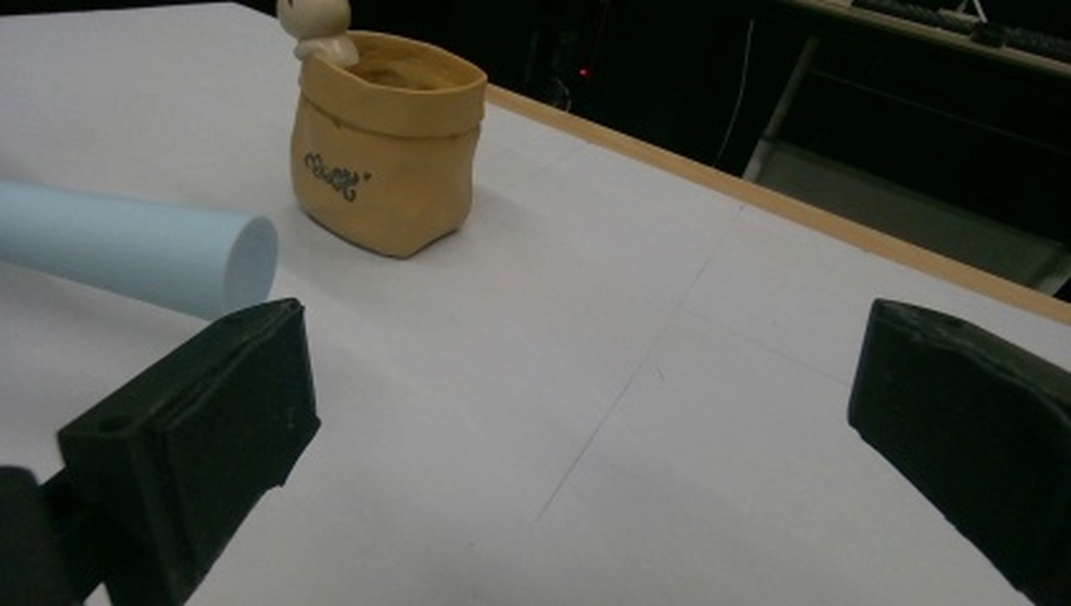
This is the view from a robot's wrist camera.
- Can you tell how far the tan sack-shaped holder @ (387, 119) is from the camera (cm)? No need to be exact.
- 21 centimeters
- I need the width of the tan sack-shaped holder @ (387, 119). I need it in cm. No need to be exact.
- 8 centimeters
